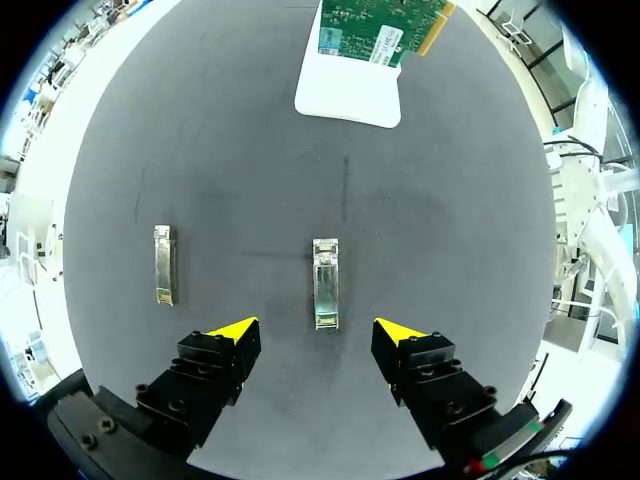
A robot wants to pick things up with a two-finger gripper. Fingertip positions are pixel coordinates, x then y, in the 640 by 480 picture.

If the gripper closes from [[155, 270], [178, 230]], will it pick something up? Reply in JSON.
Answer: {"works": false, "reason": "slips"}

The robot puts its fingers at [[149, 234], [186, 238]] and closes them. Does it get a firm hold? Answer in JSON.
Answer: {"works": true}

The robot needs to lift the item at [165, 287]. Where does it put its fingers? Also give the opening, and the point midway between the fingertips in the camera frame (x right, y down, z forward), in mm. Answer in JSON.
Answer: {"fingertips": [[139, 247], [200, 255]], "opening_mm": 63, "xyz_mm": [-112, 6, 122]}

